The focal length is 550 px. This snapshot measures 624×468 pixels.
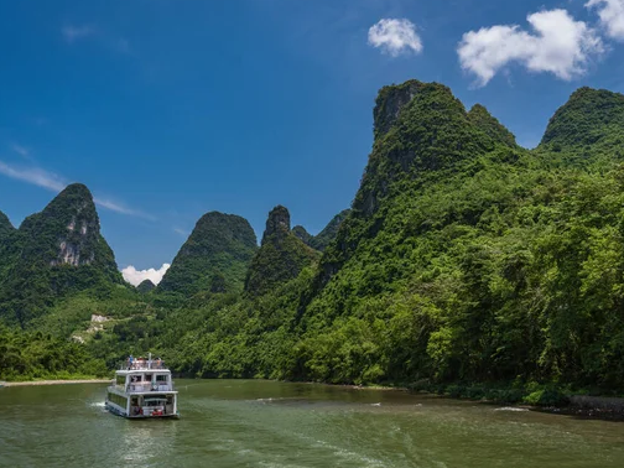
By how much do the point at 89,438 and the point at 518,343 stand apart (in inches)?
1225

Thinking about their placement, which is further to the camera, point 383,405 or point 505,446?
point 383,405

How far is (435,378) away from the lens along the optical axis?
55351mm

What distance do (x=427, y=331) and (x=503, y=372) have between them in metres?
10.7

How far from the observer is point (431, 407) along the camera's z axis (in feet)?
129

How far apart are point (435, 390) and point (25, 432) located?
36.6 meters

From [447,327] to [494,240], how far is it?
19.1 meters

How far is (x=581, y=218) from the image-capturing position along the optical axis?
124 ft

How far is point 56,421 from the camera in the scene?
36023 millimetres

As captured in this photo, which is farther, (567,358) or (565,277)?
(567,358)

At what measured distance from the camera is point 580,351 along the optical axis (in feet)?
118

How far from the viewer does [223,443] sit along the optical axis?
86.7ft

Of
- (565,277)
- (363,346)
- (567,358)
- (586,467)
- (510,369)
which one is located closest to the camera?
(586,467)

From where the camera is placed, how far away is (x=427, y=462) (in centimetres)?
2076

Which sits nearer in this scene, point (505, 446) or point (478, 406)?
point (505, 446)

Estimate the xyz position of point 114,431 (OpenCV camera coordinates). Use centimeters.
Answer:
(-1142, 1143, 3162)

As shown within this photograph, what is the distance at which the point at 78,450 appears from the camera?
24969 mm

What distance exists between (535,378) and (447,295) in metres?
16.9

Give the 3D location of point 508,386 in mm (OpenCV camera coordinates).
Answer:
(15647, 12199, 43808)

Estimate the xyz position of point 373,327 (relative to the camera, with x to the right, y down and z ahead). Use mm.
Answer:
(8680, 13254, 77700)

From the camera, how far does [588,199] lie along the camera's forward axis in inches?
1614

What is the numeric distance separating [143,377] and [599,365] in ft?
96.8

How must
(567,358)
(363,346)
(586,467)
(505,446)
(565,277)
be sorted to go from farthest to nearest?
(363,346) > (567,358) > (565,277) > (505,446) > (586,467)
